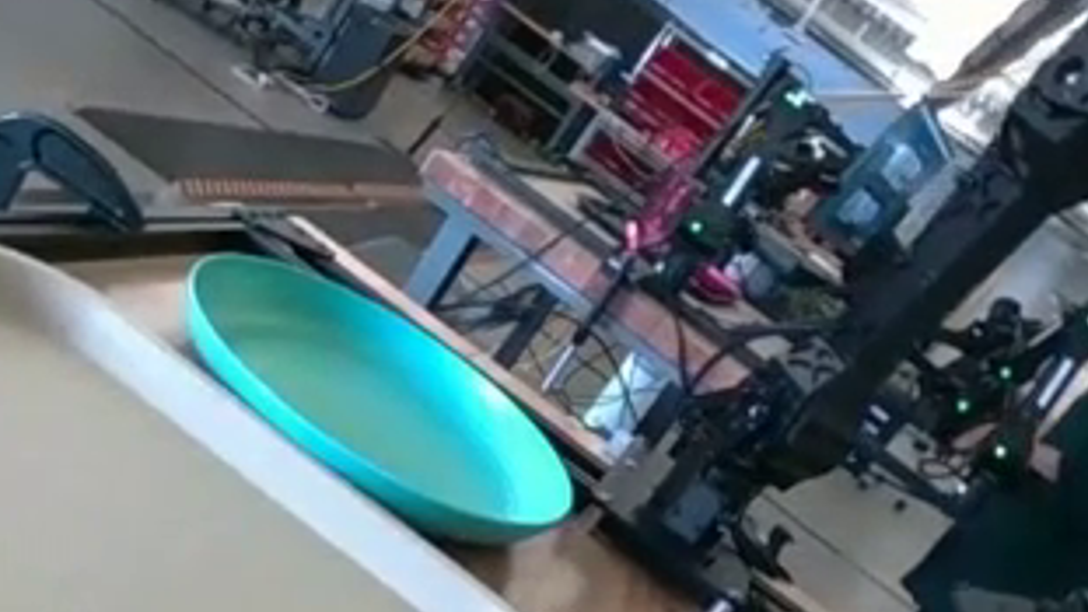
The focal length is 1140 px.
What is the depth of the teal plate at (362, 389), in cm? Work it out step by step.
True size ≈ 24.5 cm
Edges: (193, 274), (557, 523)
Apparent size = sqrt((557 - 193)^2 + (523 - 274)^2) = 441 px
Distance = focal length * true size / apparent size = 1140 * 24.5 / 441 = 63.3 cm
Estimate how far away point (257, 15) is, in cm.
508.1
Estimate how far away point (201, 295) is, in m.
0.615
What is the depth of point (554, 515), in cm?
64.1
